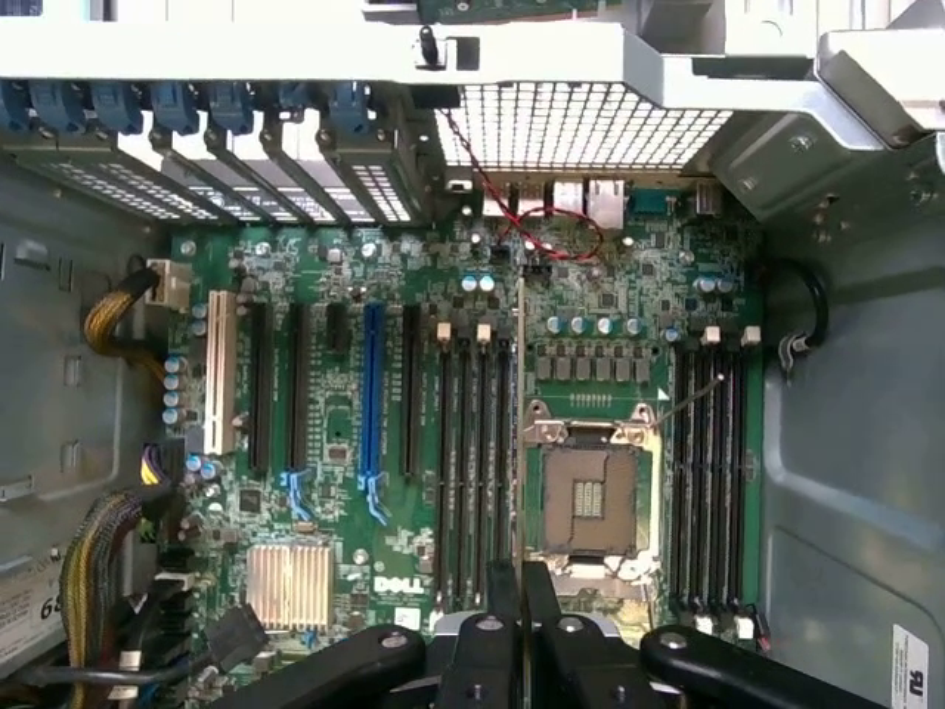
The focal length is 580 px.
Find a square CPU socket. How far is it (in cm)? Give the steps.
Location: (588, 483)
Edges: (589, 449), (589, 554)
Span in pixels = 554 - 449 = 105 px
True span ≈ 5.5 cm
Depth = focal length · true span / span in pixels = 580 · 5.5 / 105 = 30.4 cm
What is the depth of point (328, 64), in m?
0.163
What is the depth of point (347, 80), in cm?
16.4
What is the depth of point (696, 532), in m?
0.303
